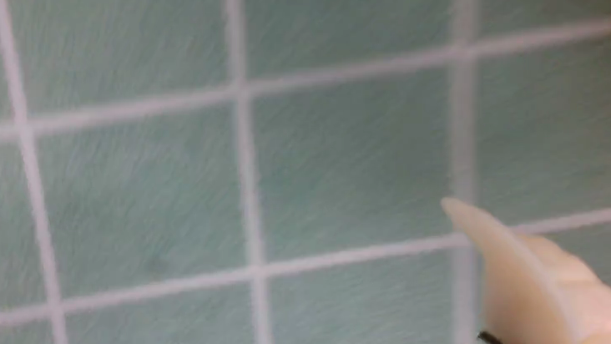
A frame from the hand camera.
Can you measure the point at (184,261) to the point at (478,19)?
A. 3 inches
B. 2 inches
A.
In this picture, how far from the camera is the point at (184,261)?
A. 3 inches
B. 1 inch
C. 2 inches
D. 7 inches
D.
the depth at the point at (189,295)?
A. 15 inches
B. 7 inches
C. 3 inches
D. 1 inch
B.
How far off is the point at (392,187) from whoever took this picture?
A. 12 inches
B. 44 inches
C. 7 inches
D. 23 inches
C.
